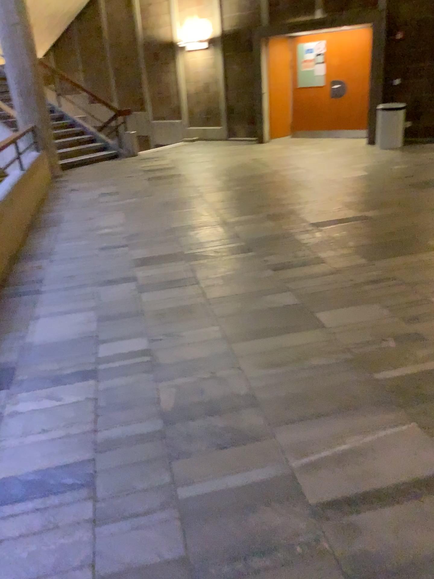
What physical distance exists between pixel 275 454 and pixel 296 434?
0.15 metres

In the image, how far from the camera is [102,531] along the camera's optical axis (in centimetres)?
167

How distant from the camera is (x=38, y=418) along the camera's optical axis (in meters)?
2.28

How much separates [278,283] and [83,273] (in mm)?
1637

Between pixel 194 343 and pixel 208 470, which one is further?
pixel 194 343

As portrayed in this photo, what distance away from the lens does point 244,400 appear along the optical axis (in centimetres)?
228

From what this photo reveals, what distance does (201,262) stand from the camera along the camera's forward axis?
3.99 metres

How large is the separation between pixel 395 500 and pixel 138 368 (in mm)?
1424

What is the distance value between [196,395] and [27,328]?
4.68 feet

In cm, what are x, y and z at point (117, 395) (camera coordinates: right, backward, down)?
(-49, -238, 56)

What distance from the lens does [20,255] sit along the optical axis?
4500mm

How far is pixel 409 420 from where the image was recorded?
6.74 ft

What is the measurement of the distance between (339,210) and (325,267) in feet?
4.62

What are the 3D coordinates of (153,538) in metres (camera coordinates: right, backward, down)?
(-0.21, -1.63, 0.87)

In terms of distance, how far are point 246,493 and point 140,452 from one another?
19.6 inches

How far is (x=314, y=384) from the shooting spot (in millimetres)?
2346

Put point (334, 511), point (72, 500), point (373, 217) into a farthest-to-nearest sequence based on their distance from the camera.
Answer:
point (373, 217) → point (72, 500) → point (334, 511)

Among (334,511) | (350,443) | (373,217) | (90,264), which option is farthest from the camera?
(373,217)

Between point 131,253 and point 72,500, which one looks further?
point 131,253

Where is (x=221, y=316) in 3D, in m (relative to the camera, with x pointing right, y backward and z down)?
(0.04, -3.07, 0.22)

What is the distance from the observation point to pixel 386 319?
287 centimetres

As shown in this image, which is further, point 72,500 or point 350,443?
point 350,443

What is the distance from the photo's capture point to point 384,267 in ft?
11.7
